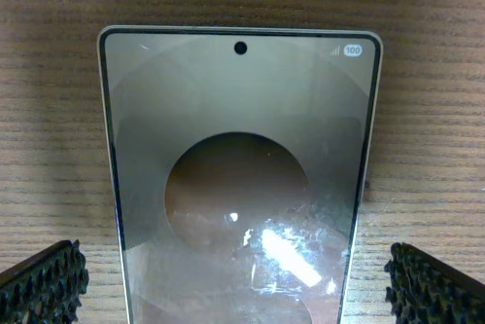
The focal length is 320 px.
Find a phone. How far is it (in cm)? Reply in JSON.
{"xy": [238, 104], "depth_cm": 9.0}
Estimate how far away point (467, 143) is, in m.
0.106
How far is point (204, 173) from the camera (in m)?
0.097
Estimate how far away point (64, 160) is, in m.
0.103
